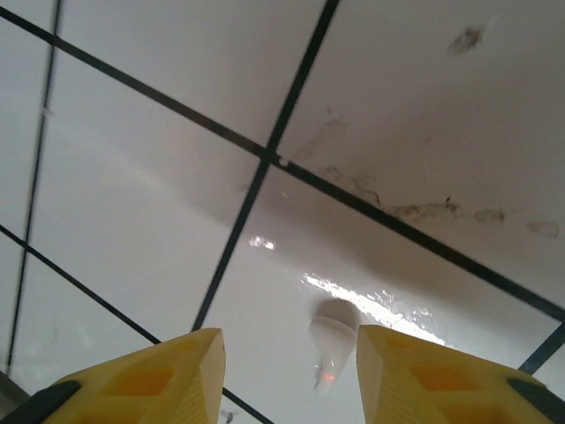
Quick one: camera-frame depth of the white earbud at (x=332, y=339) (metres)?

Approximately 0.12m

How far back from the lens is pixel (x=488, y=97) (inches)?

Approximately 3in

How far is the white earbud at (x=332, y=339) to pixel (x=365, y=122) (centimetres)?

Approximately 7cm

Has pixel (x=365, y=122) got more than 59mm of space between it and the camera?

Yes

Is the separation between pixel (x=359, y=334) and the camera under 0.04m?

No

